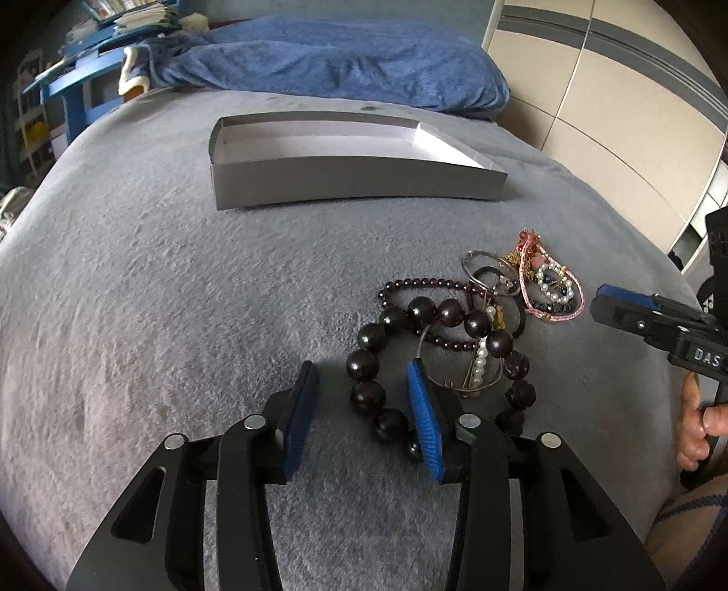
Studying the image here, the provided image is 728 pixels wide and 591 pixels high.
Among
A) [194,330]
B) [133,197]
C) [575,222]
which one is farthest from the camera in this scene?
[575,222]

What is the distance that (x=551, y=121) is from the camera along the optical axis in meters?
1.043

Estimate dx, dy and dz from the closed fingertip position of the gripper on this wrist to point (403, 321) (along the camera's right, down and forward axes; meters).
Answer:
(0.019, -0.025, 0.003)

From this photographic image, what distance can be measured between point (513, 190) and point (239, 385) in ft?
1.309

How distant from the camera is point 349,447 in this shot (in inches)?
3.84

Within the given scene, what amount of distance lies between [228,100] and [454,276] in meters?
0.673

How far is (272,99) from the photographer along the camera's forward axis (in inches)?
19.56

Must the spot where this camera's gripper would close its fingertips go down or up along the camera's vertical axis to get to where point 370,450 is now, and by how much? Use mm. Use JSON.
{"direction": "down", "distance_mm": 23}

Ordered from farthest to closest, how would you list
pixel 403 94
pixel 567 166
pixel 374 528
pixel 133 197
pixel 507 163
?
1. pixel 567 166
2. pixel 403 94
3. pixel 507 163
4. pixel 133 197
5. pixel 374 528

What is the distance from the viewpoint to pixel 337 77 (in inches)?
26.92

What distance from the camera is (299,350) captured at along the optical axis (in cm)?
12.2

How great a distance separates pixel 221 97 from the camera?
501mm

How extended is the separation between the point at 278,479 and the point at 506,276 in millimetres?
194

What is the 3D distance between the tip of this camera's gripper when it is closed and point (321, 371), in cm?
2.3

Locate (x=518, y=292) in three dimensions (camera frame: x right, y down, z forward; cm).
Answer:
(10.7, -0.6, 17.3)

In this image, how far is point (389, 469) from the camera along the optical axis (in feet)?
0.306

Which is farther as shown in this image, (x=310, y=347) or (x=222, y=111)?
(x=222, y=111)

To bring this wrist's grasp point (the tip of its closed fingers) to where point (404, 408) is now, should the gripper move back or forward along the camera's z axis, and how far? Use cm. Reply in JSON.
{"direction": "back", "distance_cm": 1.8}

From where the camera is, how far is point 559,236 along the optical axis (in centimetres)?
27.5

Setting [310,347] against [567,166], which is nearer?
[310,347]

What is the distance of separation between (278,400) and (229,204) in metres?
0.145

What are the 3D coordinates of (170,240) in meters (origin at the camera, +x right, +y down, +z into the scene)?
(-0.130, -0.041, 0.153)

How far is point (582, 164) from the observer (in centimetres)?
96.0

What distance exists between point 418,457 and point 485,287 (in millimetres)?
115

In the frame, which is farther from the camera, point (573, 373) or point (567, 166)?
point (567, 166)

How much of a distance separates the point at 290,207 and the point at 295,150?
0.434 feet

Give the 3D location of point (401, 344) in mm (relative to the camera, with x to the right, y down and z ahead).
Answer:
(18, 21, 135)
